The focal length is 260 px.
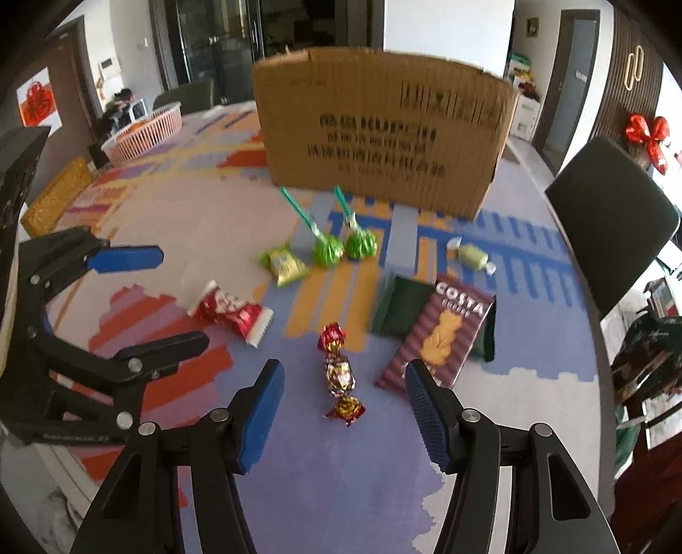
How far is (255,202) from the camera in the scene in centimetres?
27.0

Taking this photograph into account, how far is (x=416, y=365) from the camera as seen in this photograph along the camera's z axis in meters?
0.108

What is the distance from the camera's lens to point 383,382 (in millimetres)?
154

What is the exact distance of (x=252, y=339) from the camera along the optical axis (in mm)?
169

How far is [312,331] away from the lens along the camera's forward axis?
0.183 meters

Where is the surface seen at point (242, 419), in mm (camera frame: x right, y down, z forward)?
(-33, 41, 74)

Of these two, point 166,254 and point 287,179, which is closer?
point 166,254

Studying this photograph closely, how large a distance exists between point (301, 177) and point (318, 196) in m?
0.028

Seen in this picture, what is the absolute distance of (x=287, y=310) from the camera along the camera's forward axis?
19.3 centimetres

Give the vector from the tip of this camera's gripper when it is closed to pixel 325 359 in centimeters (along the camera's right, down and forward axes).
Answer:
(-1.4, 0.8, 4.2)

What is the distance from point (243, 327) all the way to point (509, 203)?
1.079 feet

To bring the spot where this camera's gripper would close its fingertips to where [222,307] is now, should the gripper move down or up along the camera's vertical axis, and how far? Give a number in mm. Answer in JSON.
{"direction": "up", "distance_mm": 27}

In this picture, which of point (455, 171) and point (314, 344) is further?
point (455, 171)

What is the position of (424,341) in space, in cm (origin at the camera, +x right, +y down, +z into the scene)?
(5.0, 3.0, 15.9)

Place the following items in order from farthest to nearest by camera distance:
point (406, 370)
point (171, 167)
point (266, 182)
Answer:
point (171, 167) → point (266, 182) → point (406, 370)

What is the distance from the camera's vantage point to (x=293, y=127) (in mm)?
210

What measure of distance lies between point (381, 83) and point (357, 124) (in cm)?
4.5

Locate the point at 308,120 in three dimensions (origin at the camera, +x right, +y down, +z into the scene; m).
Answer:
(-0.033, -0.158, 0.201)

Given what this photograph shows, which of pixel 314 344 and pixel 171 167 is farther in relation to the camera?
pixel 171 167

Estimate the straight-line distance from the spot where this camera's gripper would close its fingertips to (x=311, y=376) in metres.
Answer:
0.046

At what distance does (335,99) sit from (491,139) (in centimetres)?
13.4

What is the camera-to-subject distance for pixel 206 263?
0.222 metres

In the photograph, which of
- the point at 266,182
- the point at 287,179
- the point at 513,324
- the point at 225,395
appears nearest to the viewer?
the point at 225,395

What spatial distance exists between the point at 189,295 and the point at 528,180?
0.480 meters

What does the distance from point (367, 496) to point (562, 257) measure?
30.4cm

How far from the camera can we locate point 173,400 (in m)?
0.150

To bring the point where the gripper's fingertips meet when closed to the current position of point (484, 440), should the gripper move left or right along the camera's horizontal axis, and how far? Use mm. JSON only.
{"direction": "right", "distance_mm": 40}
